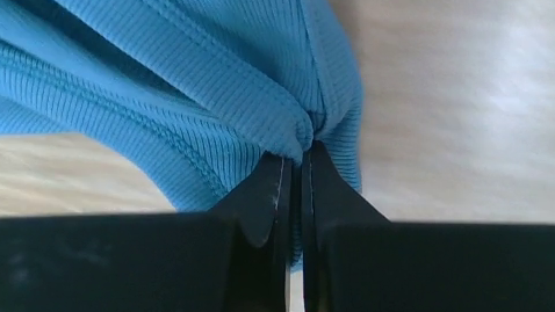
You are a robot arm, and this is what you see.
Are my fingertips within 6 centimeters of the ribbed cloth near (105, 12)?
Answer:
no
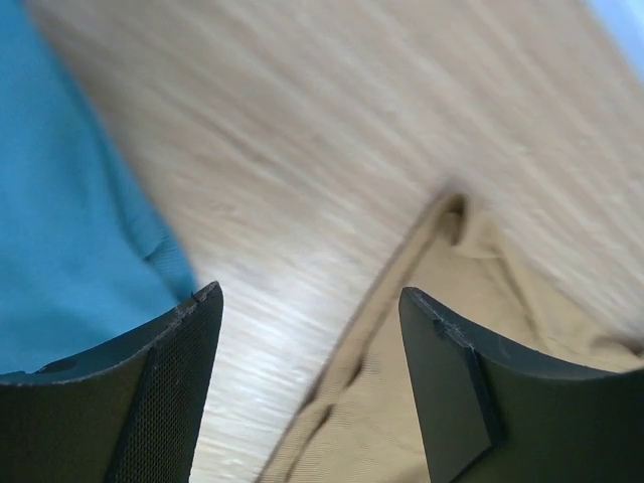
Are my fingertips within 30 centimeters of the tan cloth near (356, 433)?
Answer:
yes
